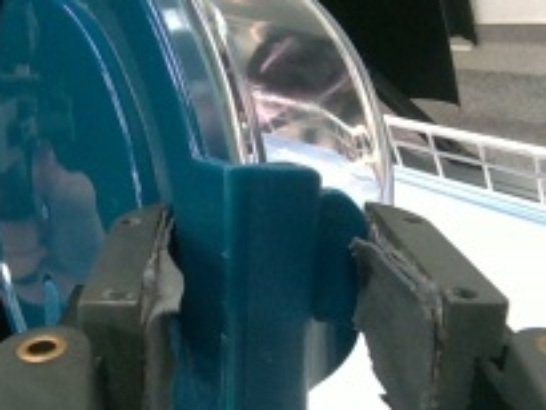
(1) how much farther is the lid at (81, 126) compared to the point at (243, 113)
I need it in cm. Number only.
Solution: 6.4
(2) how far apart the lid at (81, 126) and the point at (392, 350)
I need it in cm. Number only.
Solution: 11.3
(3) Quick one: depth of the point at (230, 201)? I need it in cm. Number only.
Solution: 8.6
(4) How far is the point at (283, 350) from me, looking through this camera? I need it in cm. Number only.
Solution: 9.6
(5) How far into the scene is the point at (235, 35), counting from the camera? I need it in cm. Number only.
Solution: 10.4
